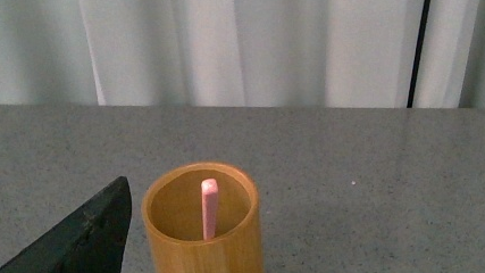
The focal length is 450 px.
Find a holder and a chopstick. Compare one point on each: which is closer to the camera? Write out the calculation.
Holder: pixel (205, 261), depth ~ 29.0 cm
Chopstick: pixel (209, 209), depth ~ 23.9 cm
Depths: 23.9 < 29.0
Closer to the camera: chopstick
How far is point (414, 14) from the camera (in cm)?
59.0
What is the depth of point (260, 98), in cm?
66.5
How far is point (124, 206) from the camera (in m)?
0.098
